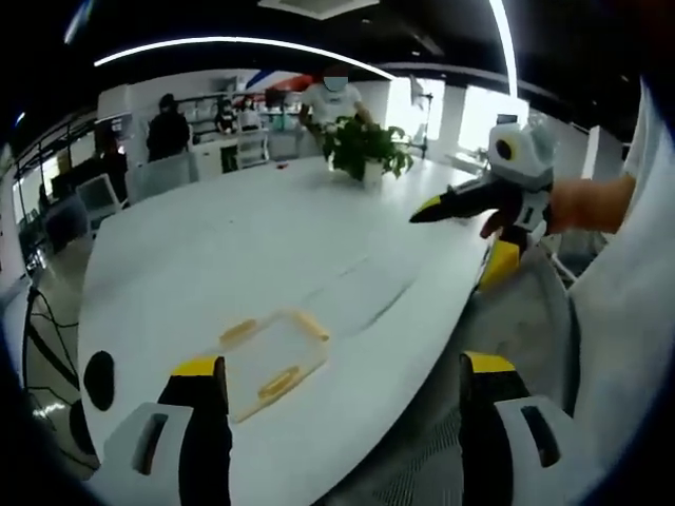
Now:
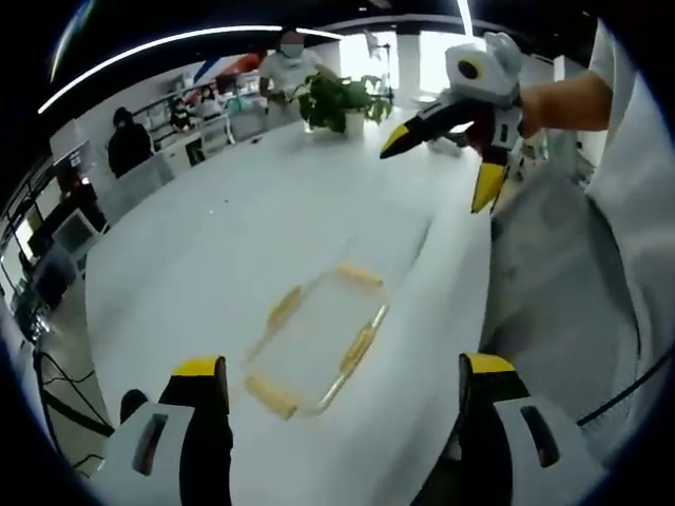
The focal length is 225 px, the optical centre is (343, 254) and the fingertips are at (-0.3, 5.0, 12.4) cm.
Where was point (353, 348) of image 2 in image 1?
[272, 384]
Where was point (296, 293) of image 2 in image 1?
[252, 324]
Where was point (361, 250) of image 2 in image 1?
[323, 302]
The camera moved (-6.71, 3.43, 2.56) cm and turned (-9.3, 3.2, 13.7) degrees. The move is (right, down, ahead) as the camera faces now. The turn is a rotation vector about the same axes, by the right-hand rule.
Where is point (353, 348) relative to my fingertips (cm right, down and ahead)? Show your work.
In image 1: (272, 384)
Lens distortion: too large to triangulate
Depth by eye ≈ 20.1 cm
Right of the camera ≈ 1.0 cm
Down from the camera ≈ 9.0 cm
Offset = (right, down, depth) - fingertips = (1.0, 9.0, 20.1) - (-0.3, 5.0, 12.4) = (1.3, 4.0, 7.7) cm
Would the fingertips close on that exact spot? no
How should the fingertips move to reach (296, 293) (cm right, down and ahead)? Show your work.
In image 1: (252, 324)
Lens distortion: too large to triangulate
Depth by eye ≈ 26.9 cm
Right of the camera ≈ -5.7 cm
Down from the camera ≈ 4.9 cm
Offset = (right, down, depth) - fingertips = (-5.7, 4.9, 26.9) - (-0.3, 5.0, 12.4) = (-5.4, -0.1, 14.5) cm
Would the fingertips close on that exact spot? no
